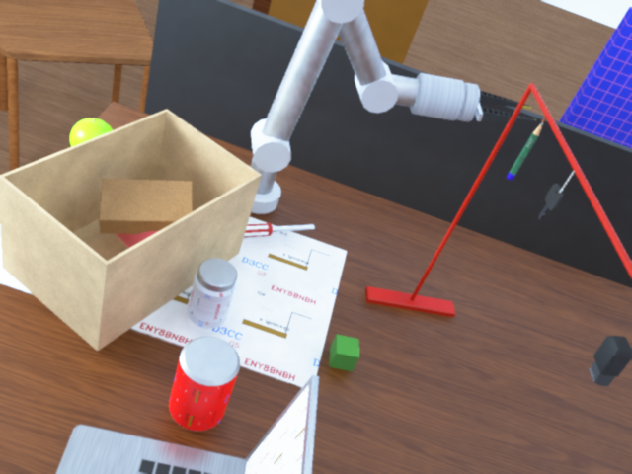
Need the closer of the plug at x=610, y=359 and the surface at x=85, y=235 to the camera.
The plug at x=610, y=359.

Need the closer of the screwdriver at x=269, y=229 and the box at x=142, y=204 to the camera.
The box.

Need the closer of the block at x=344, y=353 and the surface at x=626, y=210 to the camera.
The block at x=344, y=353.

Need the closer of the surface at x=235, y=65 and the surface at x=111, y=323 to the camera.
The surface at x=111, y=323.

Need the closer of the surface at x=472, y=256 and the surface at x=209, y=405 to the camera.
The surface at x=209, y=405.

